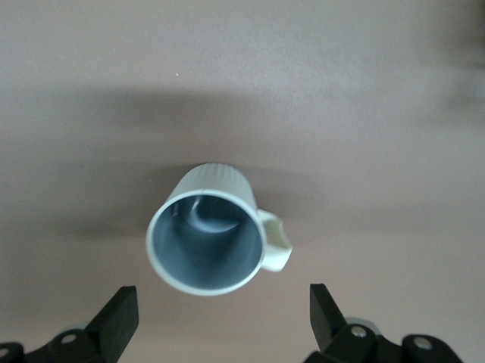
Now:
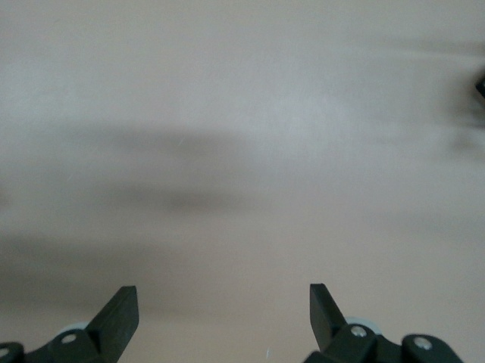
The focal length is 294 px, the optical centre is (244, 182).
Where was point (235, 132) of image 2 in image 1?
[72, 86]
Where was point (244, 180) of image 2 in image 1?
[100, 168]
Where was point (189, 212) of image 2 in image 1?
[20, 219]
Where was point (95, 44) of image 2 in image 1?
out of view
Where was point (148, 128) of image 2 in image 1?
out of view
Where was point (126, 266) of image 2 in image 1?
out of view
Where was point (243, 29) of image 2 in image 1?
out of view
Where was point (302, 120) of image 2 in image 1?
[188, 63]
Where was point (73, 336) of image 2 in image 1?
on the gripper
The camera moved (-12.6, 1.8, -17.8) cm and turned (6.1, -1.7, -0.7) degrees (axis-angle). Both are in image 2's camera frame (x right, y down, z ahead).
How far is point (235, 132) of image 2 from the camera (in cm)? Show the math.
In image 1: (72, 86)
Lens distortion: small
With the camera's turn undone = (72, 86) rotated by (-6.1, 1.7, 0.7) degrees = (89, 119)
Shift in x = 89 - 235 = -146 px
Pixels from centre = 89 - 244 = -155 px
Depth = (focal length · move right - pixels from centre · move ahead) / shift = (294 · (-12.6) - (-155) · (-17.8)) / (-146) = (-3704.4 - 2759) / (-146) = -6463.4 / (-146) = 44.3 cm
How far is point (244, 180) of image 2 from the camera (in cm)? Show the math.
In image 1: (100, 168)
Lens distortion: small
With the camera's turn undone = (100, 168) rotated by (-6.1, 1.7, 0.7) degrees = (111, 198)
Shift in x = 111 - 244 = -133 px
Pixels from centre = 111 - 244 = -133 px
Depth = (focal length · move right - pixels from centre · move ahead) / shift = (294 · (-12.6) - (-133) · (-17.8)) / (-133) = (-3704.4 - 2367.4) / (-133) = -6071.8 / (-133) = 45.7 cm
